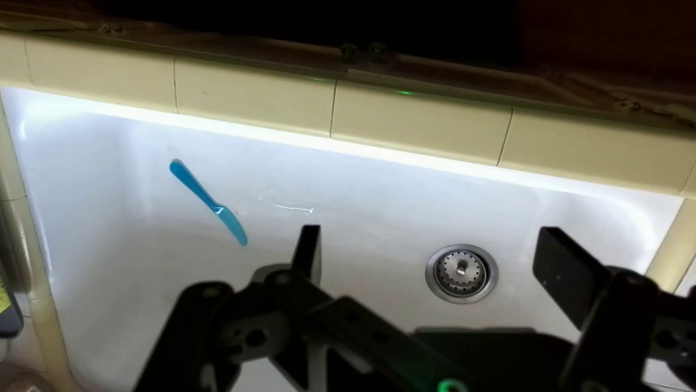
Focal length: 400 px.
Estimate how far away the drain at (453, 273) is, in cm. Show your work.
Actual size ≈ 11.1 cm
Edge pixels: (425, 273), (497, 273)
Apparent size = 497 − 425 = 72 px
Distance from the camera = focal length × actual size ÷ apparent size = 400 × 11.1 ÷ 72 = 61.7 cm
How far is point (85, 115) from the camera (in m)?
0.530
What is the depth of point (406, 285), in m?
0.653
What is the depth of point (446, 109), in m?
0.344
